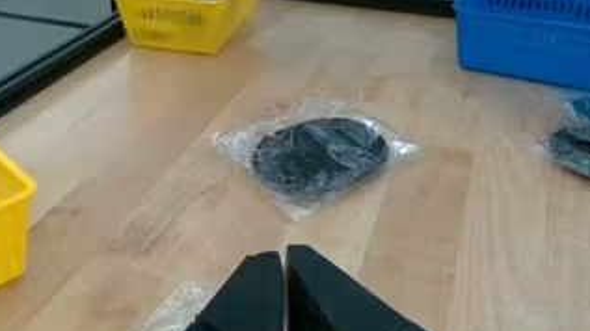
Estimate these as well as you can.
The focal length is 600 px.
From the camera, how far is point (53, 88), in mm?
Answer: about 498 mm
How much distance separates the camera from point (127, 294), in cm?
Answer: about 30 cm
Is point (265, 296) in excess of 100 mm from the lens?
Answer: no
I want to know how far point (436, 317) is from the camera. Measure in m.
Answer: about 0.30 m
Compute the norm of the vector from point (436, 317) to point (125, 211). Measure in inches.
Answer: about 7 in
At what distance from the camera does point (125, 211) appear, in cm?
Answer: about 36 cm
